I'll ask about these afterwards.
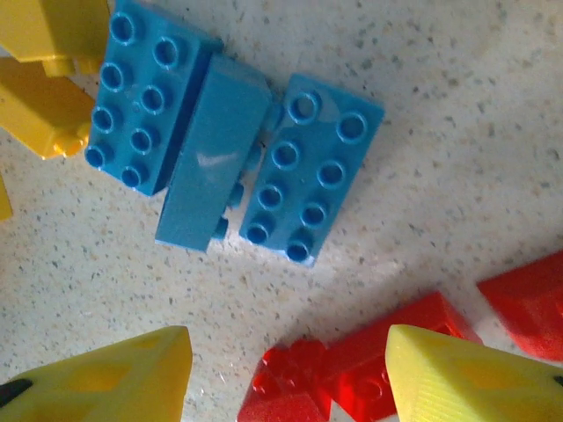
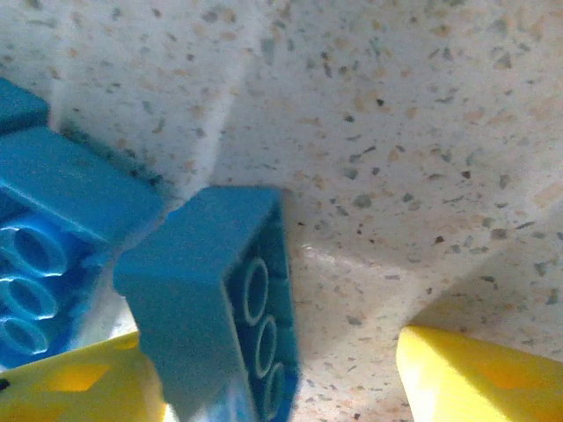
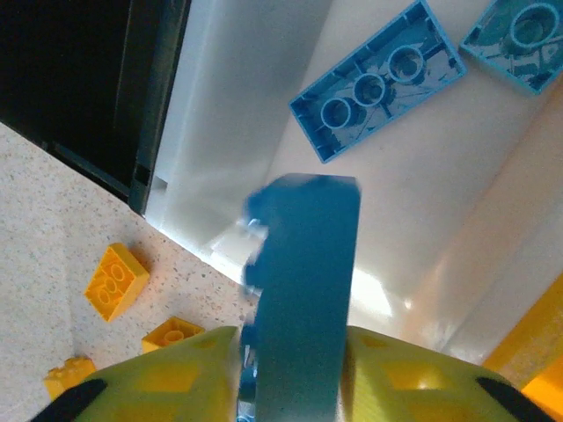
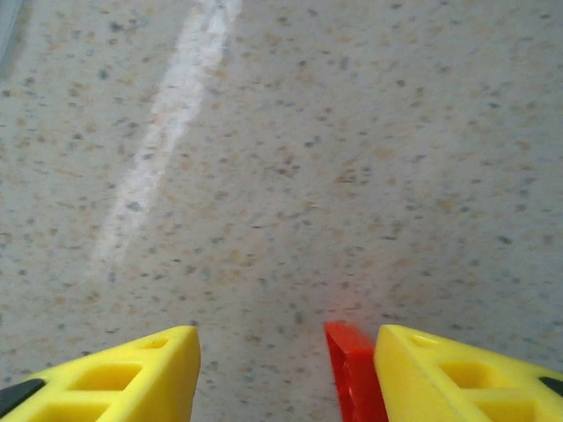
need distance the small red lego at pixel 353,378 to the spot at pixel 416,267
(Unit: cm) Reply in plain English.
Estimated: 4.8 cm.
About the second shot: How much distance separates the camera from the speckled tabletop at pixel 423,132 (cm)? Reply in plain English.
That's 6.5 cm.
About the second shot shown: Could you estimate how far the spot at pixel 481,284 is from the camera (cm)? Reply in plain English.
Around 7.8 cm.
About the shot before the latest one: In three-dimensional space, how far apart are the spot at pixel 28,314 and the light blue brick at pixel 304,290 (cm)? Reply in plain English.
Looks like 42.1 cm.
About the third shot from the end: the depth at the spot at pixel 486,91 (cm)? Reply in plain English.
6.0 cm.
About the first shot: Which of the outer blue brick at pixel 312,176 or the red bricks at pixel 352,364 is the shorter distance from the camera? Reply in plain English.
That would be the outer blue brick.
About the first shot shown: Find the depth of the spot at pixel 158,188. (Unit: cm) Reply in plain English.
Approximately 13.8 cm.
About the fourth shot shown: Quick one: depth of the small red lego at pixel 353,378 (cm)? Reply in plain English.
Depth: 9.3 cm.
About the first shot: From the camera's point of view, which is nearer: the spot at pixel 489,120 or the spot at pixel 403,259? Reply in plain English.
Closer: the spot at pixel 489,120
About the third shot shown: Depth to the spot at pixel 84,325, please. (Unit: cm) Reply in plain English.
The camera is 32.6 cm from the spot at pixel 84,325.
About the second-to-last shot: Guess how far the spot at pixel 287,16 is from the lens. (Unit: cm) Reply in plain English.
13.0 cm, roughly.
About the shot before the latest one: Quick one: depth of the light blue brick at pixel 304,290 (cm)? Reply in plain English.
About 7.3 cm from the camera.
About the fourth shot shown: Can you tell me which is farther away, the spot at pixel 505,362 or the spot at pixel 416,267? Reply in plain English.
The spot at pixel 416,267, by depth.
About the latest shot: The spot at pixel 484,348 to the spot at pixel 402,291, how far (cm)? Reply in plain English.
Straight line: 3.7 cm.
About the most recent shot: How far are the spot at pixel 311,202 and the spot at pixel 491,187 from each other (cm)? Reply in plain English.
approx 6.2 cm
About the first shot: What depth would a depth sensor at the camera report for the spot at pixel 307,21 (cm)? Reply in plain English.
Somewhere near 11.6 cm.
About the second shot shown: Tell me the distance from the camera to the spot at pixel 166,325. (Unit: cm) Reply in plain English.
I'd estimate 5.8 cm.
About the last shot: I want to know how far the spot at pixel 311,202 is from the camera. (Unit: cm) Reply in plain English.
Its depth is about 12.2 cm.
